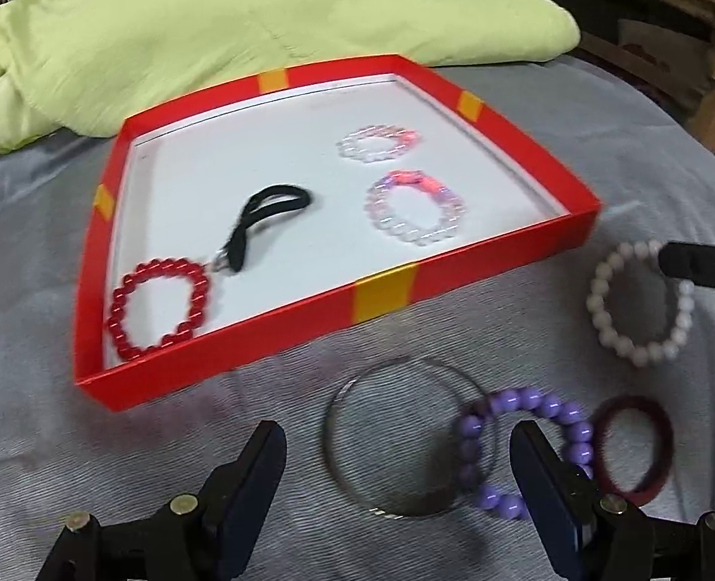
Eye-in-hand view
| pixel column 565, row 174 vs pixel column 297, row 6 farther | pixel column 297, row 6 |
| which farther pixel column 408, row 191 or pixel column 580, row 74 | pixel column 580, row 74 |
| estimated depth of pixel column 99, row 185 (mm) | 209 |
